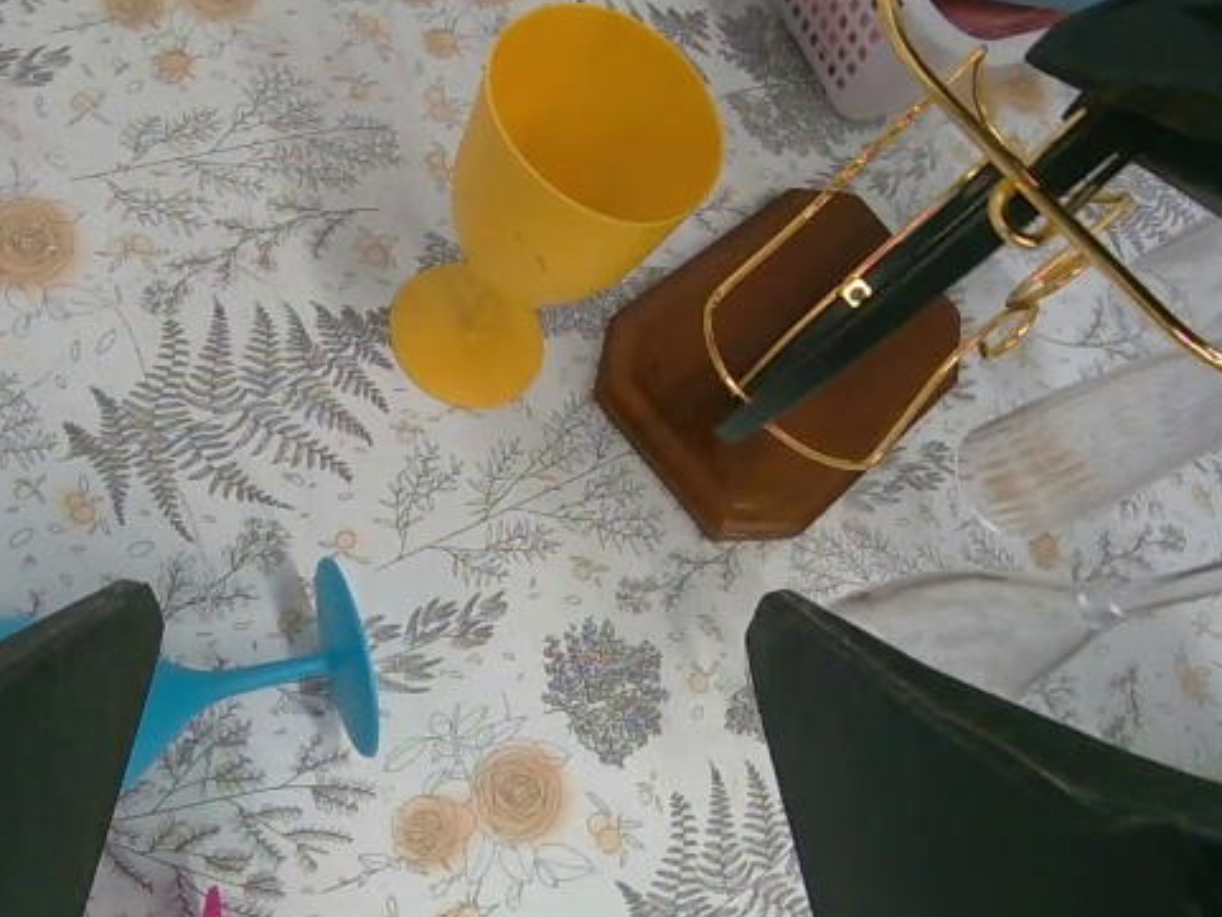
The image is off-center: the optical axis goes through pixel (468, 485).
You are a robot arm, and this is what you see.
Q1. Camera-frame coordinates of the yellow goblet (x right, y down, z forward), in centimeters?
A1. (4.8, -12.6, 36.7)

